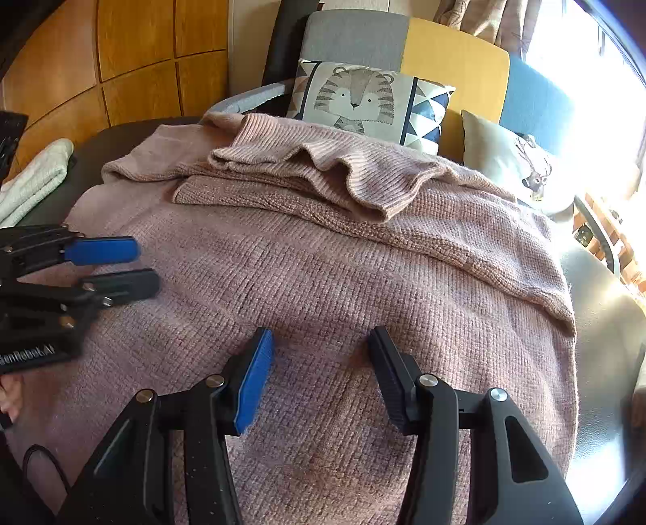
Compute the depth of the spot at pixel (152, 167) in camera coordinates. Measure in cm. 21.4
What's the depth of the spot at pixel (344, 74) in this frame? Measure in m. 0.595
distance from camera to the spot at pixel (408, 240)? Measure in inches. 6.0
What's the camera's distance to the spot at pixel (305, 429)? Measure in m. 0.087
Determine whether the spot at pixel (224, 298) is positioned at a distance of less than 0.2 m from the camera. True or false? true
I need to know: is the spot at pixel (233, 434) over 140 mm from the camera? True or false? false
